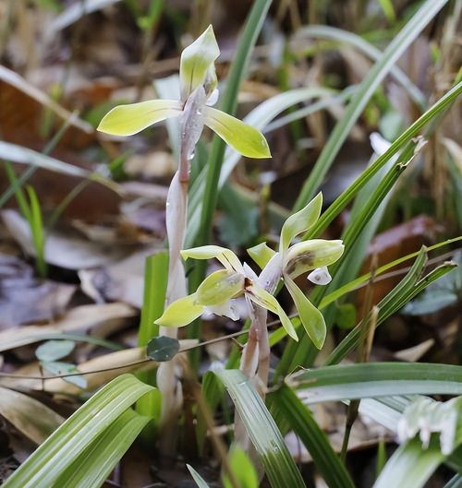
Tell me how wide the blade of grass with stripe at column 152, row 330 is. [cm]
0.7 centimetres wide.

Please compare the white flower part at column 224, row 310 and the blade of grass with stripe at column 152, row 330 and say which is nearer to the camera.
I'd say the white flower part.

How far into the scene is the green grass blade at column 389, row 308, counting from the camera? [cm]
Its depth is about 29.7 centimetres.

